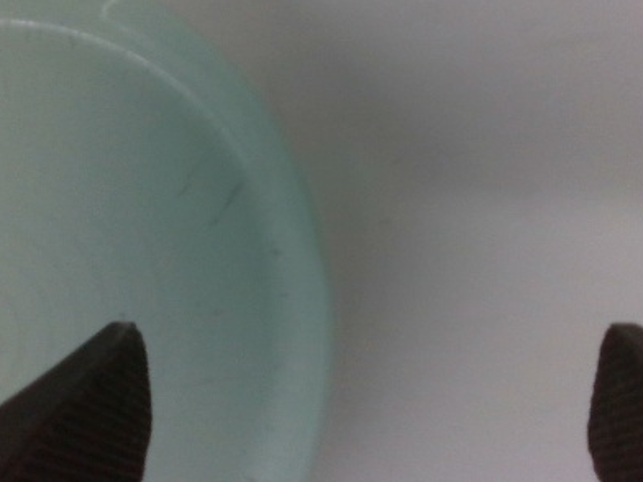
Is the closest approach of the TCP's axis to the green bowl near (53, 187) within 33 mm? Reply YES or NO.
NO.

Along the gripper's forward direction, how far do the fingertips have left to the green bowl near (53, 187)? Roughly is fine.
8 cm in the pointing direction.

